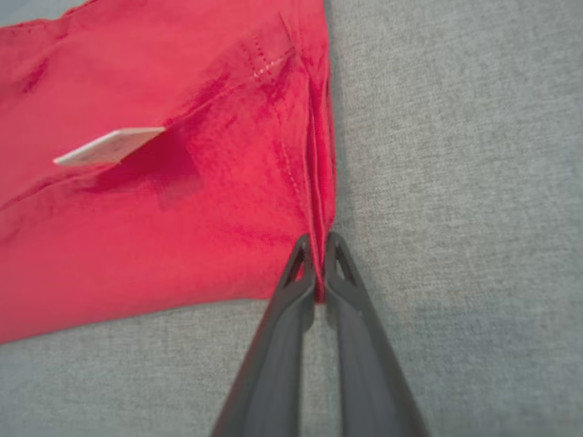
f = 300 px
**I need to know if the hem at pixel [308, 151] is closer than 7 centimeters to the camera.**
No

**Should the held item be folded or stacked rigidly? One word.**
Folded

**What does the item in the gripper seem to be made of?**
Thin woven fabric

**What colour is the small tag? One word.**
White

